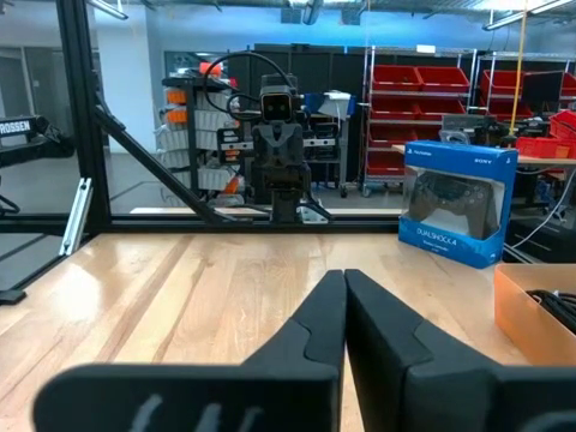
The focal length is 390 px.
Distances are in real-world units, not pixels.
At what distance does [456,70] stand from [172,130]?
3329mm

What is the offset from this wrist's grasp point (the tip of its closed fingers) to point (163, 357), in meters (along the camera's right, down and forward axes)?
(-0.138, 0.121, 0.281)

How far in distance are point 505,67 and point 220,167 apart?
12.343 feet

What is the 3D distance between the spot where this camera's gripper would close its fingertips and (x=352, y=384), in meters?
0.282

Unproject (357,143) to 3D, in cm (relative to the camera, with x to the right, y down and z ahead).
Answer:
(80.7, -84.6, 450.8)

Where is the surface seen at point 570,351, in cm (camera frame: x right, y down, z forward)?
(24.4, 11.7, 32.1)

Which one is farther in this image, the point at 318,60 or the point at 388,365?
the point at 318,60

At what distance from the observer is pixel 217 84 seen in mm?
2674

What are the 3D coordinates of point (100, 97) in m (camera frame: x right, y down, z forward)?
(-0.334, -0.210, 0.704)

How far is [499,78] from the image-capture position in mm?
4415

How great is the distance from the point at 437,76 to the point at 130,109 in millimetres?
3684

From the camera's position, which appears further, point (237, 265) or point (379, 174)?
point (379, 174)

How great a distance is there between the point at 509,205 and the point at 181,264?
0.522 meters

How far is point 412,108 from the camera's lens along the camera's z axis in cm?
434.1

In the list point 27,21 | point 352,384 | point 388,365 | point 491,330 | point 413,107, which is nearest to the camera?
point 388,365

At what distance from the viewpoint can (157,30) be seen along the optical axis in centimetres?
486.5

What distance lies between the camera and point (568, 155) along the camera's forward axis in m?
2.454

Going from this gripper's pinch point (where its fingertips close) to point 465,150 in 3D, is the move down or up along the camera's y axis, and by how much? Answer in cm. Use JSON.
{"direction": "up", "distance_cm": 11.9}

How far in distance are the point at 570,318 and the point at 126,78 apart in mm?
5280

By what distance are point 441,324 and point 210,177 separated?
98.46 inches

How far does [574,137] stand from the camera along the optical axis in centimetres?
243.4

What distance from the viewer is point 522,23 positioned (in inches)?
167.22

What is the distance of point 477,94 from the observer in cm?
444.1

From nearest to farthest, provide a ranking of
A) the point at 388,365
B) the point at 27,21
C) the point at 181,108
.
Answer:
1. the point at 388,365
2. the point at 181,108
3. the point at 27,21

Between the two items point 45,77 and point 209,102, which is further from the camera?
point 45,77

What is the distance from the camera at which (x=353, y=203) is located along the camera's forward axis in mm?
4186

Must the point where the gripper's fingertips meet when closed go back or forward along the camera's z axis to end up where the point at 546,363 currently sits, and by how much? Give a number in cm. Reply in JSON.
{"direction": "forward", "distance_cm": 24.7}
